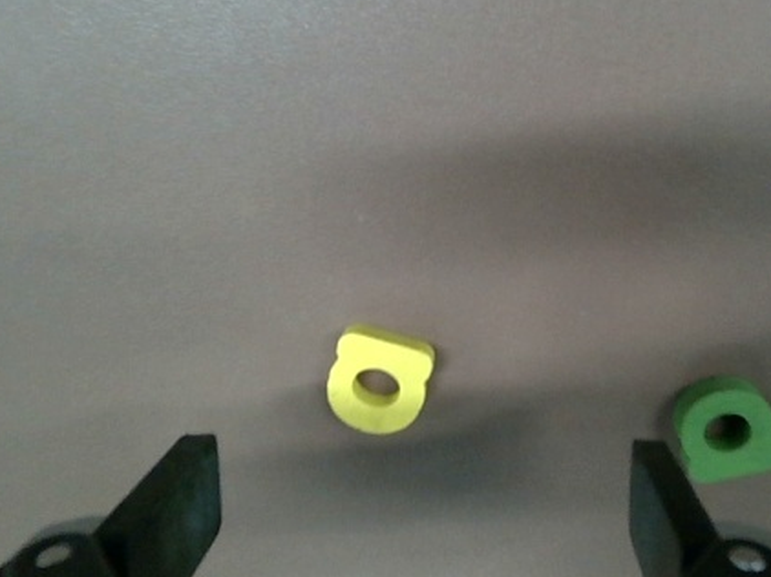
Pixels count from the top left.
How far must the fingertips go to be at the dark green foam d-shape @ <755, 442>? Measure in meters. It measures 0.081 m.
